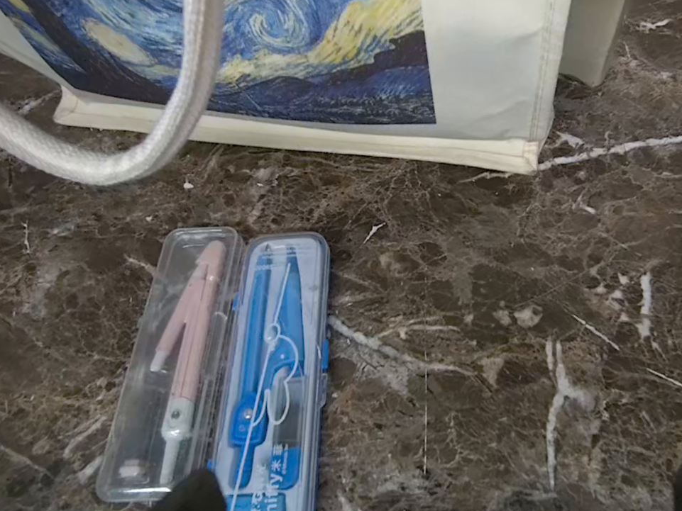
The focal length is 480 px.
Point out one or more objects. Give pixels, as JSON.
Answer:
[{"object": "clear case", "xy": [174, 362]}]

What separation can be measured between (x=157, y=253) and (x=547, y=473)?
10.34 inches

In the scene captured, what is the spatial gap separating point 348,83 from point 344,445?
6.85 inches

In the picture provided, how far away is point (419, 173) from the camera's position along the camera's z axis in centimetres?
32.3

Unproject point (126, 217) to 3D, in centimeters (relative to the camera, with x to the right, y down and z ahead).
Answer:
(-13.6, -2.5, 35.6)

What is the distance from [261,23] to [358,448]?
0.20 meters

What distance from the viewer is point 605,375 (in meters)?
0.24

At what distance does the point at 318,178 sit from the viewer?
33.9 centimetres

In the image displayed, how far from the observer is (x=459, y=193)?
1.014 ft

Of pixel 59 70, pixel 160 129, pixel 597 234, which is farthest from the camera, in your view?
pixel 59 70

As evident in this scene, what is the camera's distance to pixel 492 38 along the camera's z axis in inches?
8.20

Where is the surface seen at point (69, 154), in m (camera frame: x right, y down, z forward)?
(-0.114, -0.042, 0.236)

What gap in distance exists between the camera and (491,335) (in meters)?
0.27

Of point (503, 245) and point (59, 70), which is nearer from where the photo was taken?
point (503, 245)

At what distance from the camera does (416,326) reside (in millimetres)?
277

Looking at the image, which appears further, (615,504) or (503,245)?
(503,245)

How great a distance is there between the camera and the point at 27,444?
30.2 centimetres

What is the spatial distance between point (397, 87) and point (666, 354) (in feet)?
0.67
